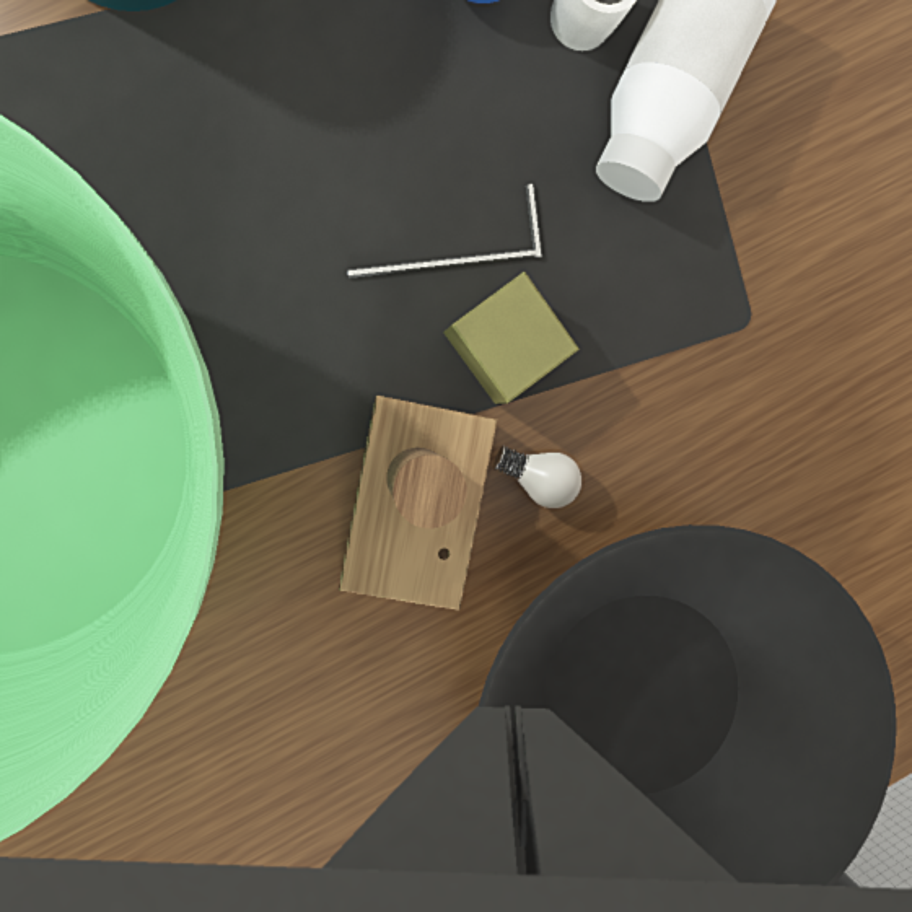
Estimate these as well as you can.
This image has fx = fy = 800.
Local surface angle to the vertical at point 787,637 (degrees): 38
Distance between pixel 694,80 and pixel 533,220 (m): 0.083
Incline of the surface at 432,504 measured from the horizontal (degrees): 0
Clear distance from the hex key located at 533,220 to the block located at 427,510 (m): 0.052
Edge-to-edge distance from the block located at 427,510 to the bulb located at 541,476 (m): 0.005
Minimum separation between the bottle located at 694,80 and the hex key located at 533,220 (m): 0.028
